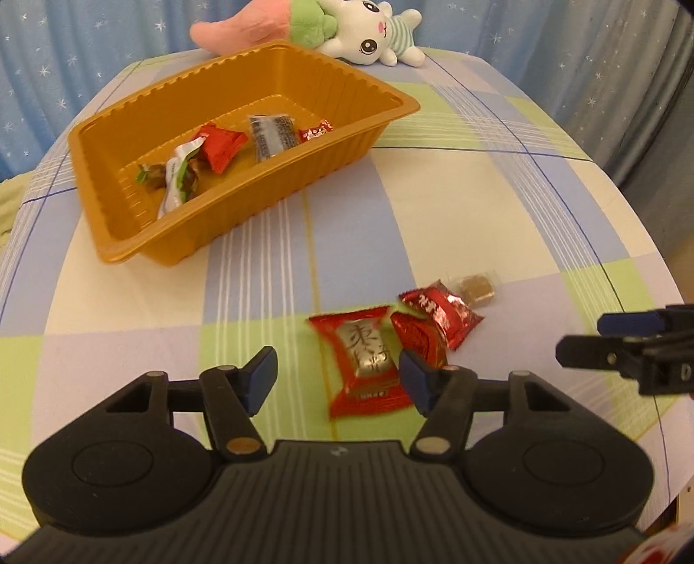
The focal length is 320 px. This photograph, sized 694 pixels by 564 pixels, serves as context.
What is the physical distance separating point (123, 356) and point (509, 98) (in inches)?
24.98

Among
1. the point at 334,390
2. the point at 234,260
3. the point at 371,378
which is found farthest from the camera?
the point at 234,260

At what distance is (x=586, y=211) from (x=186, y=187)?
1.388 ft

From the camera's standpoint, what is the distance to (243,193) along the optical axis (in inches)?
8.13

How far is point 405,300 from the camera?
0.215m

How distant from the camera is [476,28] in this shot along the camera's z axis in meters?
0.550

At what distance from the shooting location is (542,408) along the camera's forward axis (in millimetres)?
73

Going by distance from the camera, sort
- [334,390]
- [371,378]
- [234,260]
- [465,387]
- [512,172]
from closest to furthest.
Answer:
[465,387] → [371,378] → [334,390] → [234,260] → [512,172]

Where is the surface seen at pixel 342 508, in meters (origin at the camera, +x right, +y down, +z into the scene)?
(0.001, 0.039, 0.044)

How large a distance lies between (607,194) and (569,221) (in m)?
0.145

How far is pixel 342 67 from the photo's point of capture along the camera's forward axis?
281 millimetres

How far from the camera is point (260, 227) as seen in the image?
0.806ft

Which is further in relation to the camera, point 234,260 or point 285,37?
point 285,37

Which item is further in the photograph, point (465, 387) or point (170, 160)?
point (170, 160)

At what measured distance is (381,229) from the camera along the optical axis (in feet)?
0.832

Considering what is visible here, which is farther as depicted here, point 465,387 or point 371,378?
point 371,378

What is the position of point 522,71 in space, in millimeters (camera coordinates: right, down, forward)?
(544, -607, 706)

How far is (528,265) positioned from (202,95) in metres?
0.368

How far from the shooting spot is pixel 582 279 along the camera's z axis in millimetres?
244

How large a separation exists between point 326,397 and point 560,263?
241 mm

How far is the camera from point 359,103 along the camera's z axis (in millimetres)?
287

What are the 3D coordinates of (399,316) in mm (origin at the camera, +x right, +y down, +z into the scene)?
(37, 25, 192)

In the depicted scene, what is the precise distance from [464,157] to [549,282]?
167 millimetres
